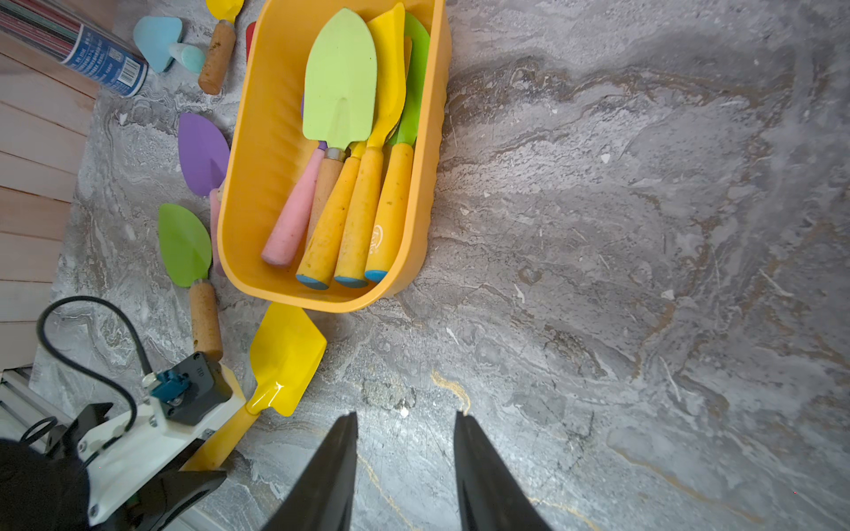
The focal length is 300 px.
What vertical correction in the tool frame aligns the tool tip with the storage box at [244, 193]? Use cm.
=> About 2.7 cm up.
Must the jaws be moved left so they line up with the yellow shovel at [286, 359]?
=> Yes
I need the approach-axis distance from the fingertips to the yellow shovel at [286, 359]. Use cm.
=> About 12.3 cm.
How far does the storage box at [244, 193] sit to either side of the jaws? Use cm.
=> For the storage box at [244, 193]: 13.4 cm left.
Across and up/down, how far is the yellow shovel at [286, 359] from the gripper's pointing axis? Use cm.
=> It's 10.2 cm left and 8.9 cm down.
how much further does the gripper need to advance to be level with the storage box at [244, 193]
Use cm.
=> That'd be 17.5 cm.
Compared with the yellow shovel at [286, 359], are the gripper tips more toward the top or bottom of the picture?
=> The gripper tips are closer to the bottom edge than the yellow shovel at [286, 359].
